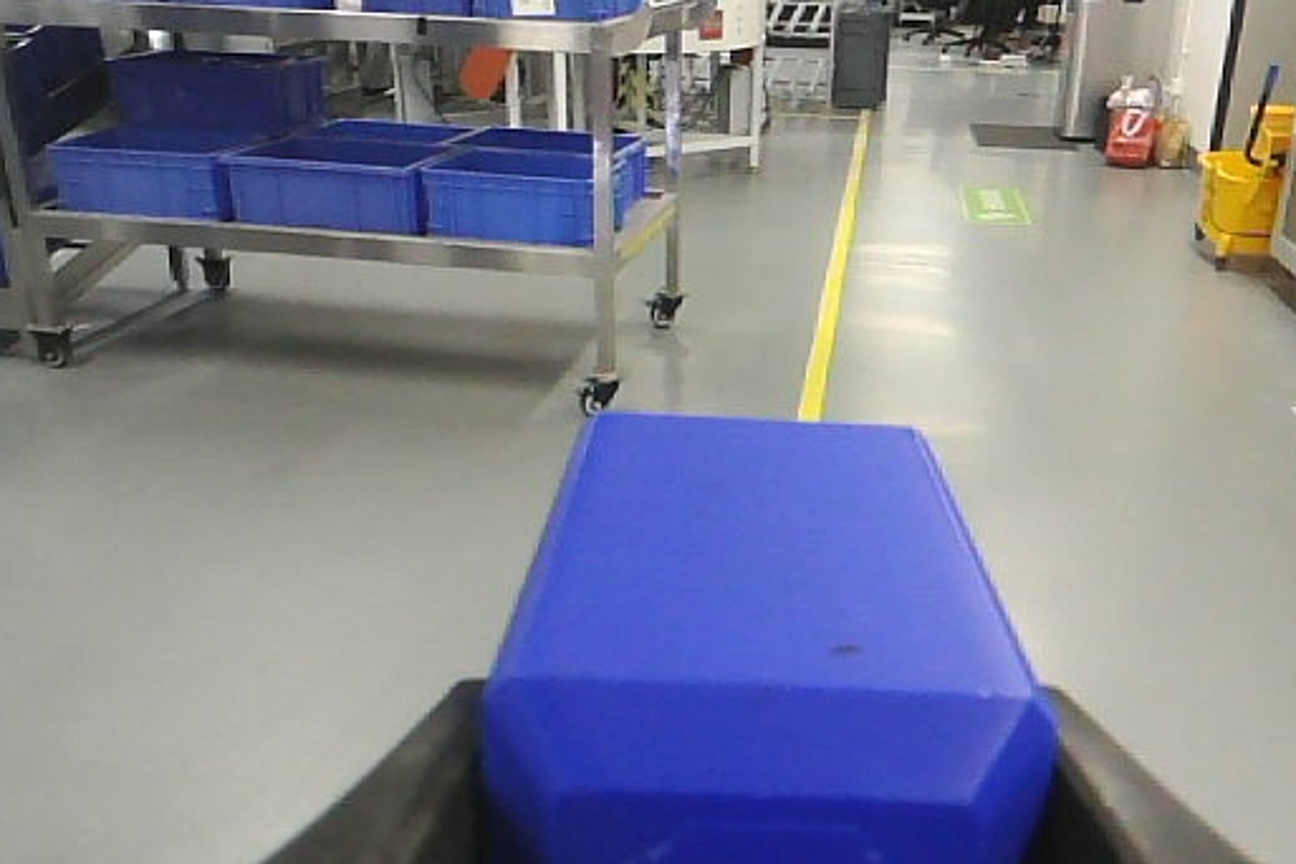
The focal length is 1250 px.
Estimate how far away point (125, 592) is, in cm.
210.9
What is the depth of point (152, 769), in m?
1.70
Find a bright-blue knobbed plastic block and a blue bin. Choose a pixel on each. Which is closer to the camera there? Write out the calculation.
Bright-blue knobbed plastic block: at (761, 693), depth: about 10.2 cm
Blue bin: at (306, 180), depth: about 285.5 cm
Compare the depths: 10.2 < 285.5
Closer: bright-blue knobbed plastic block
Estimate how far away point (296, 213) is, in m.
2.89
